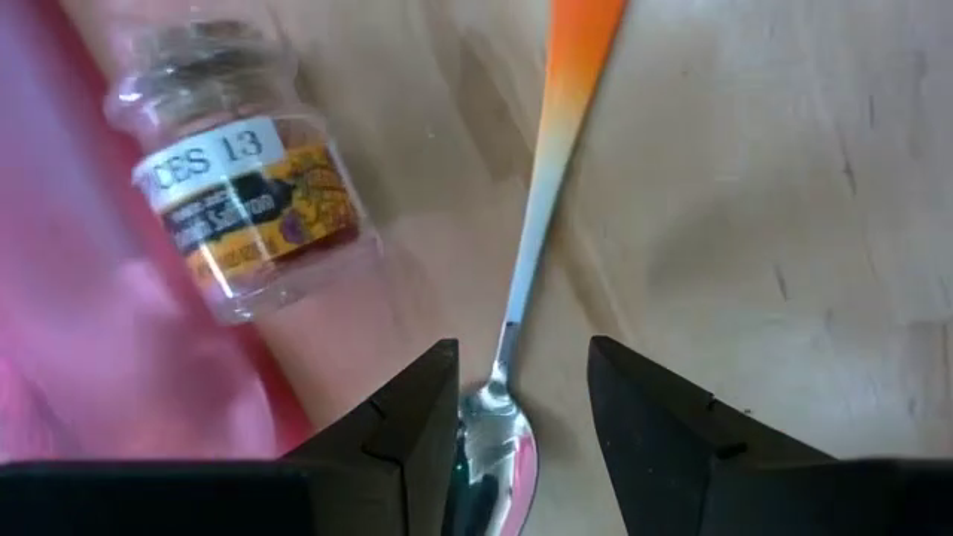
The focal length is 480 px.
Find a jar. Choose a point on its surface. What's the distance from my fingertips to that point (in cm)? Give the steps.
Where the fingertips would meet: pixel (525, 356), depth ≈ 11.0 cm
Jar: pixel (240, 177), depth ≈ 9.0 cm
Forward = object depth - fingertip depth = 9.0 - 11.0 = -2.0 cm
Right of the fingertips ≈ -5.5 cm
Down from the fingertips ≈ -3.7 cm
Distance = √(forward² + right² + down²) = √((-2.0)² + (-5.5)² + (-3.7)²) = 6.9 cm
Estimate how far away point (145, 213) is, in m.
0.138
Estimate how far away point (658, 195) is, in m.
0.107
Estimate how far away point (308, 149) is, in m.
0.098
